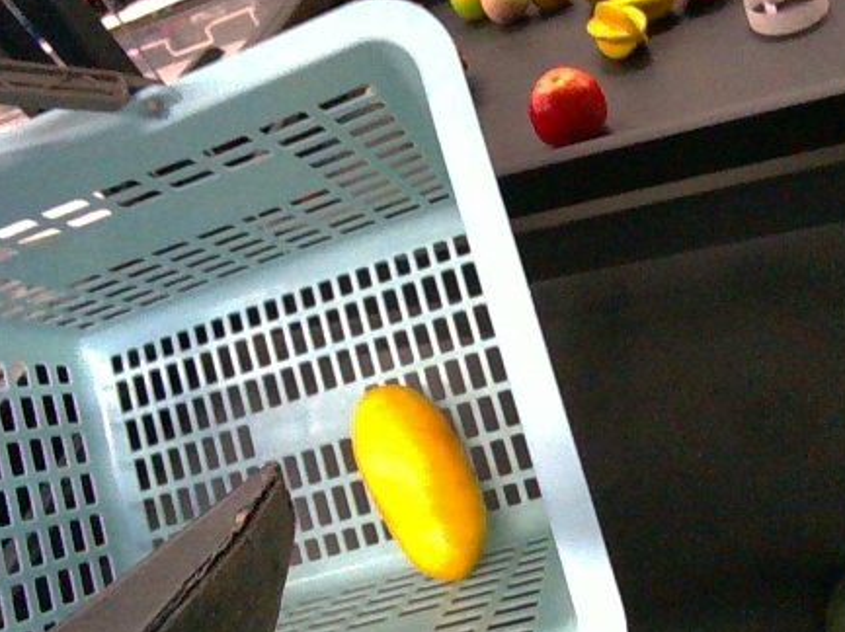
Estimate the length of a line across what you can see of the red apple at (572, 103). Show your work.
Real span ~ 9.3 cm
Opposite edges: (529, 117), (603, 93)
Span in the image = sqrt((603 - 529)**2 + (117 - 93)**2) = 78 px
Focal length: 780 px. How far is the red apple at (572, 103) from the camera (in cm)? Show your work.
Distance from the camera = focal length * real span / span in the image = 780 * 9.3 / 78 = 93.0 cm
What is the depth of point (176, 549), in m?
0.078
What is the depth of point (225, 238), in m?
0.455
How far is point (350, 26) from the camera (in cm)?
30.6
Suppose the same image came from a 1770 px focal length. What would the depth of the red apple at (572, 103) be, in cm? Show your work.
Distance from the camera = focal length * real span / span in the image = 1770 * 9.3 / 78 = 211.0 cm
